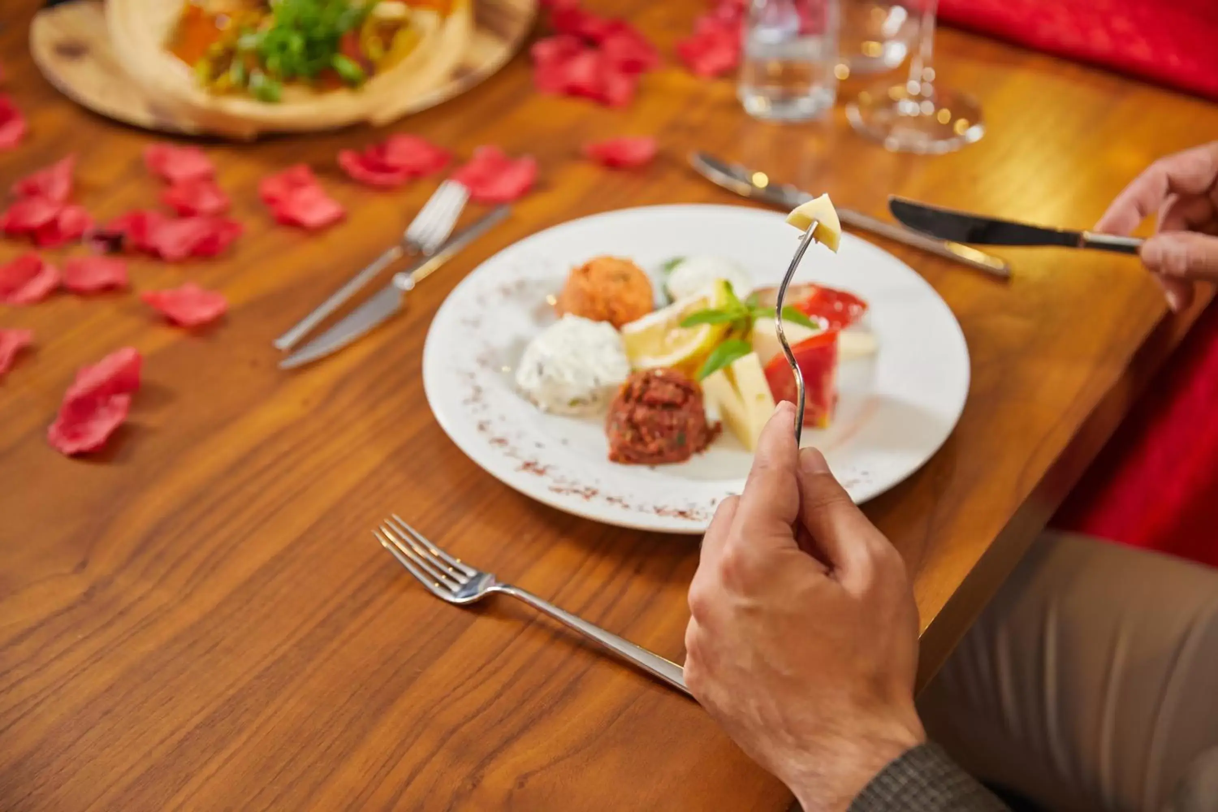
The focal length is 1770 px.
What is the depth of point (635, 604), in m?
0.796
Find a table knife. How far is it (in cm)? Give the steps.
Position in the image: (848, 216)
Edge pixels: (689, 162), (1009, 272)
Size in pixels = √((1009 − 689)² + (272 − 162)²) = 338 px
True size ≈ 19.8 cm
Depth = focal length × true size ÷ size in pixels = 1770 × 19.8 ÷ 338 = 103.7 cm
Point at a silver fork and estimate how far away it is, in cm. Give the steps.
Position in the image: (485, 584)
Edge pixels: (373, 533), (687, 689)
Size in pixels = √((687 − 373)² + (689 − 533)²) = 351 px
True size ≈ 15.9 cm
Depth = focal length × true size ÷ size in pixels = 1770 × 15.9 ÷ 351 = 80.2 cm
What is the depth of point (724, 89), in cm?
115.7
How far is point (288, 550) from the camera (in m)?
0.823
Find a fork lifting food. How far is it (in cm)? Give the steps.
Position in the image: (813, 232)
Edge pixels: (795, 443), (815, 197)
Size in pixels = √((815 − 795)² + (443 − 197)²) = 247 px
True size ≈ 10.2 cm
Depth = focal length × true size ÷ size in pixels = 1770 × 10.2 ÷ 247 = 73.1 cm
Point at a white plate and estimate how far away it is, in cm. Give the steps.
Position in the image: (686, 493)
Edge pixels: (423, 373), (967, 362)
Size in pixels = √((967 − 423)² + (373 − 362)²) = 544 px
True size ≈ 27.2 cm
Depth = focal length × true size ÷ size in pixels = 1770 × 27.2 ÷ 544 = 88.5 cm
